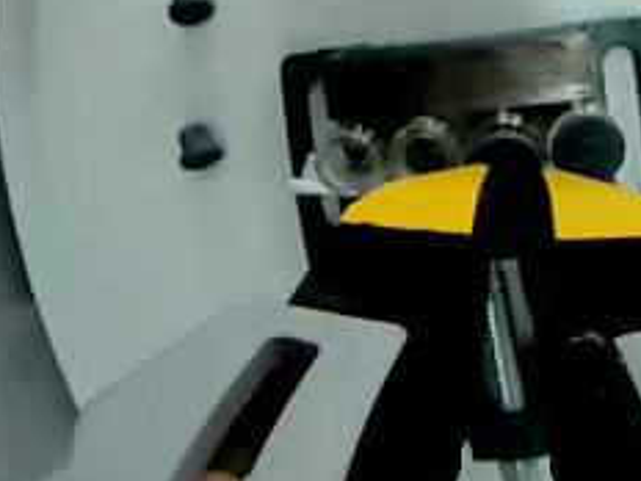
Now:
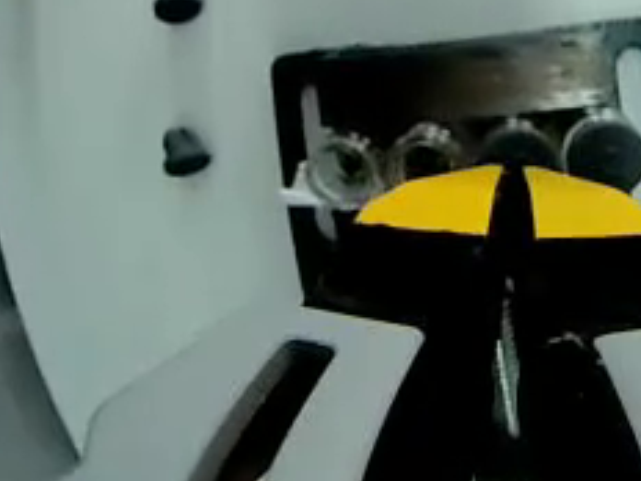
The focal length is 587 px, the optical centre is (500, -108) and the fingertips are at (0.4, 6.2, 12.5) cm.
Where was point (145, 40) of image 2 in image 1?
[159, 41]
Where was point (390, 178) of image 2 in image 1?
[392, 168]
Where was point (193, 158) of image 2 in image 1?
[208, 152]
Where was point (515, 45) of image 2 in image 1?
[505, 45]
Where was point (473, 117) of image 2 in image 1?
[468, 110]
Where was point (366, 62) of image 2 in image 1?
[370, 61]
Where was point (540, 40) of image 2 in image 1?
[529, 40]
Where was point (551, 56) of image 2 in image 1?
[539, 55]
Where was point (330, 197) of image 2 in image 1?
[336, 186]
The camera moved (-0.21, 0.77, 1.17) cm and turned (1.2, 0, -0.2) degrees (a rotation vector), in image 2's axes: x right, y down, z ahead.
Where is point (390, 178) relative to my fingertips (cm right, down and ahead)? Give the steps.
Match in image 1: (392, 168)
Lens distortion: too large to triangulate
Depth ~ 13.5 cm
Right of the camera ~ -2.8 cm
Down from the camera ~ 7.3 cm
From the fingertips = (right, down, depth) - fingertips = (-2.8, 7.3, 13.5) - (0.4, 6.2, 12.5) = (-3.2, 1.1, 1.0) cm
Between the fingers? maybe
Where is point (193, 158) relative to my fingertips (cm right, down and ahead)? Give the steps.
Match in image 1: (208, 152)
Lens distortion: too large to triangulate
Depth ~ 17.3 cm
Right of the camera ~ -10.9 cm
Down from the camera ~ 9.5 cm
From the fingertips = (right, down, depth) - fingertips = (-10.9, 9.5, 17.3) - (0.4, 6.2, 12.5) = (-11.3, 3.3, 4.8) cm
Between the fingers? no
